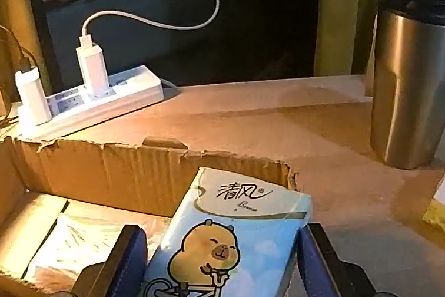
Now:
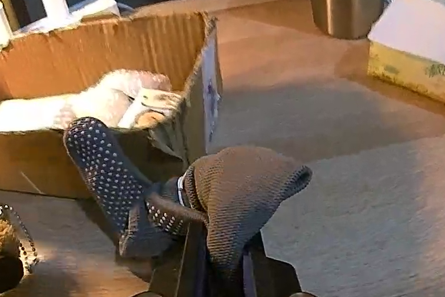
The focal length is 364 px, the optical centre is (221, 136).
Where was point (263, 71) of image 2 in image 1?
[322, 205]
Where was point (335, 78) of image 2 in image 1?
[391, 220]
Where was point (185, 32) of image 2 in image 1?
[259, 177]
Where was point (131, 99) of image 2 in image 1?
hidden
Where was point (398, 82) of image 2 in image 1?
out of view
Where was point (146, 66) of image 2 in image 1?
hidden
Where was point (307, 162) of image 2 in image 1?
out of view
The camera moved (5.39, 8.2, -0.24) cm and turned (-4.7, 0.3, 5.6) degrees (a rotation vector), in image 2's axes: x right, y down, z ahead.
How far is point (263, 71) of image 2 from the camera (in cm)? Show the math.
Match in image 1: (322, 205)
Lens distortion: too large to triangulate
Depth ≈ 30.7 cm
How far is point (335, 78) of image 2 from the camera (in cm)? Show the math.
Match in image 1: (391, 220)
Lens distortion: too large to triangulate
Depth ≈ 28.5 cm
